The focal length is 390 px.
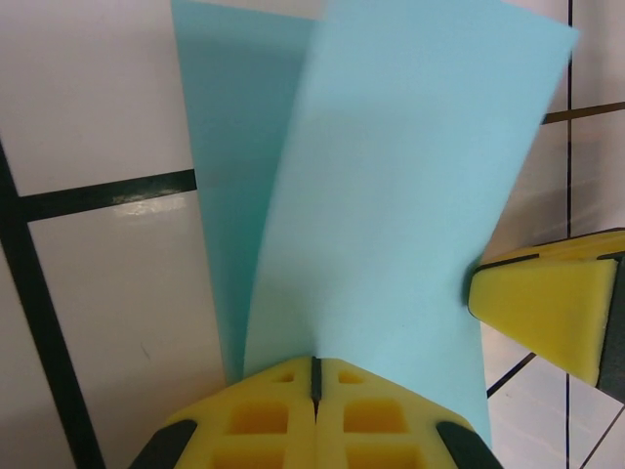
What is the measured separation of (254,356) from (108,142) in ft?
0.172

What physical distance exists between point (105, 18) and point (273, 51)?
0.032 meters

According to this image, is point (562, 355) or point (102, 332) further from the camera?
point (562, 355)

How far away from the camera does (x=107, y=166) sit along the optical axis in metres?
0.065

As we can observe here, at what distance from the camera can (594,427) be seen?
0.230 meters

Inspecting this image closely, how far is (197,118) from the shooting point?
74mm

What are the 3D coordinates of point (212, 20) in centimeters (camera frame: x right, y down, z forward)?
(-1.9, -4.1, 7.3)

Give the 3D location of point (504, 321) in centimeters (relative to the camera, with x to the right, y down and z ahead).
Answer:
(6.1, 2.7, 12.0)

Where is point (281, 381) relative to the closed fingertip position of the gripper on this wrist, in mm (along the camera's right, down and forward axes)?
(-7, -5, -15)

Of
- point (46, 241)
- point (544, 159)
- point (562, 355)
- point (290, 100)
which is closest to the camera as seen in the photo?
point (46, 241)

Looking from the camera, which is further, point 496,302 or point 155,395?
point 496,302

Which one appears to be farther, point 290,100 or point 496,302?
point 496,302

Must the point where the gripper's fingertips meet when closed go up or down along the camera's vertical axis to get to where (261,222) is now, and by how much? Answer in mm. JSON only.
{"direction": "up", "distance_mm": 37}

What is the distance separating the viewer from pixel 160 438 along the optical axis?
0.195ft

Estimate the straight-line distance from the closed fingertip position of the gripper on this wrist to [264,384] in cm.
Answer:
2.1

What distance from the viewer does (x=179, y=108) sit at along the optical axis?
0.071 metres

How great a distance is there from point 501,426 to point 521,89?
13.5 cm

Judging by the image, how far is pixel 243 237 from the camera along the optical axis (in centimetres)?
8.2

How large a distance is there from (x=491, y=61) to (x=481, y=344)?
0.100m

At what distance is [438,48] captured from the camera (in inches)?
4.28

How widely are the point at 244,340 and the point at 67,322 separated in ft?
0.112

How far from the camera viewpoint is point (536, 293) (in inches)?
4.46

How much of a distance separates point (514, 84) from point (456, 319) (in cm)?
8.6

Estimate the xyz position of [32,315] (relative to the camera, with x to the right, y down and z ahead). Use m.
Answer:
(-0.045, 0.013, 0.061)

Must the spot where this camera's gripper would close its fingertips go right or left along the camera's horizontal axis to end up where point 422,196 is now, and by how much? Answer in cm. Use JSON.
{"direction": "right", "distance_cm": 3.1}

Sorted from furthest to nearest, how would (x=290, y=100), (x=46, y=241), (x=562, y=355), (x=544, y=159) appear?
(x=544, y=159), (x=562, y=355), (x=290, y=100), (x=46, y=241)

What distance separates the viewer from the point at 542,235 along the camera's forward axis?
0.164m
